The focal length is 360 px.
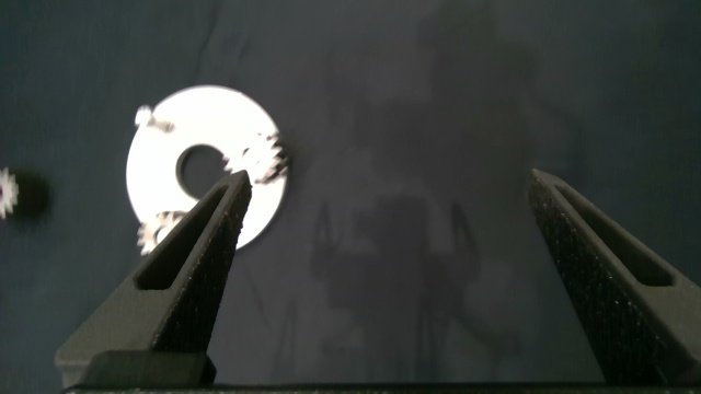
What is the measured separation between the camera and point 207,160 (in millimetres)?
303

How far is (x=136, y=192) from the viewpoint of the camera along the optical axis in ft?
0.99

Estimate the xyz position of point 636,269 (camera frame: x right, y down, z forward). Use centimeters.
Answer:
(6.8, 1.7, 8.5)

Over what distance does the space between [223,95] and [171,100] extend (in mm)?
47

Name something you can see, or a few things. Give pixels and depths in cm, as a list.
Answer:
- disc (164, 164): 30.1 cm

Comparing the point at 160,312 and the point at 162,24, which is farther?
the point at 162,24

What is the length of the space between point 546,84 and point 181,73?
300 millimetres

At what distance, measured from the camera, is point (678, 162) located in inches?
10.42

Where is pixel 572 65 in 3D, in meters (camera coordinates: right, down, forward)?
(0.167, -0.102, 0.272)

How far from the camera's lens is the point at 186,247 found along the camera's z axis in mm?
93

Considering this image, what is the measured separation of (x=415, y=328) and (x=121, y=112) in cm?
31.3

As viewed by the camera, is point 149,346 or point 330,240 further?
point 330,240

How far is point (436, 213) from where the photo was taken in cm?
28.3

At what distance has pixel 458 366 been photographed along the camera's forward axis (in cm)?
28.1

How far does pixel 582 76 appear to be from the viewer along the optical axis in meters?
0.27

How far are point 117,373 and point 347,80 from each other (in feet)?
0.87

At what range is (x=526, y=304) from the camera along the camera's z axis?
27.6 centimetres

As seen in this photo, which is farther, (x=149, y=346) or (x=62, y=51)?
(x=62, y=51)
